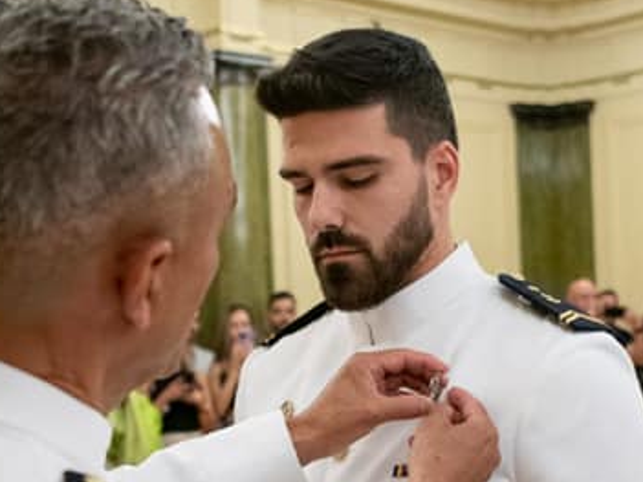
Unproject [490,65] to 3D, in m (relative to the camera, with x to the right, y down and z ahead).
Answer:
(1.60, -1.63, 10.74)

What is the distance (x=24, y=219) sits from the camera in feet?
3.16

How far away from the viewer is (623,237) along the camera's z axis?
10574 millimetres

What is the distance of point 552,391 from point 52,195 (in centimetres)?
79

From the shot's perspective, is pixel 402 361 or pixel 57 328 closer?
pixel 57 328

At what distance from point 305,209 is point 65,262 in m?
0.77

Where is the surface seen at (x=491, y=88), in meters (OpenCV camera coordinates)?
(1.62, -1.42, 10.74)

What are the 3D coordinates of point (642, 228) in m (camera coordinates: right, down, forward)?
(3.00, -0.12, 10.41)

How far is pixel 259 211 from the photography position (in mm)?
8789

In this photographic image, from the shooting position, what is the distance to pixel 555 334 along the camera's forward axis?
5.26ft

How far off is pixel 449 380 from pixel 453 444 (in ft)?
0.65

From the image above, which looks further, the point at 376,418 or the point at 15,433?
the point at 376,418

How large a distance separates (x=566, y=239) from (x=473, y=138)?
1339mm

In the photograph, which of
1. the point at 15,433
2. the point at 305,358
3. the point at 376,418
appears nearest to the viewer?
the point at 15,433

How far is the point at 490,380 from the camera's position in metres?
1.56

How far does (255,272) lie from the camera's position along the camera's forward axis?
338 inches

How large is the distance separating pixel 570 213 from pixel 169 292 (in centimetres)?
1011

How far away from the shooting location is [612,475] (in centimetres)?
145

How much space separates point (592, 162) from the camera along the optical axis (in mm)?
10818

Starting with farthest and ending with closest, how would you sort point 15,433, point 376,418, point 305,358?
point 305,358, point 376,418, point 15,433

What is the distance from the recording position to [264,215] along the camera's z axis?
29.1 ft

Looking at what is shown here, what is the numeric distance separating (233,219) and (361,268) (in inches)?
264

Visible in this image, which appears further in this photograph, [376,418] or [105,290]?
[376,418]
